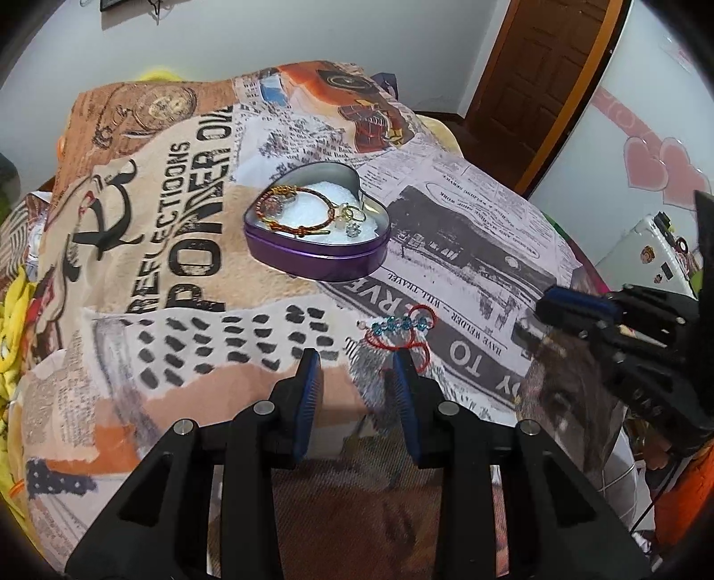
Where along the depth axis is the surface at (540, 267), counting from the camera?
Around 214 mm.
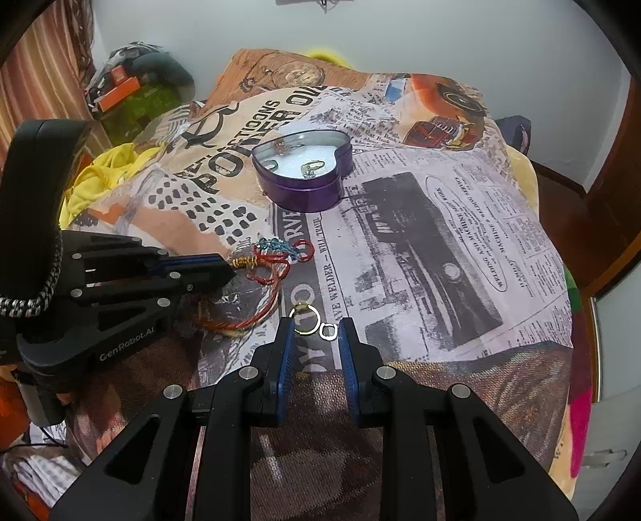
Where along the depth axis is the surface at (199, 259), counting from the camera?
Around 154 mm.
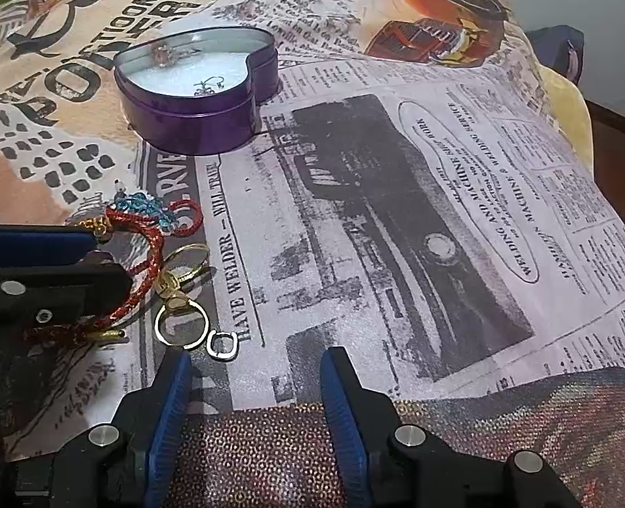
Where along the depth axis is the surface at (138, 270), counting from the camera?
Around 145 mm.
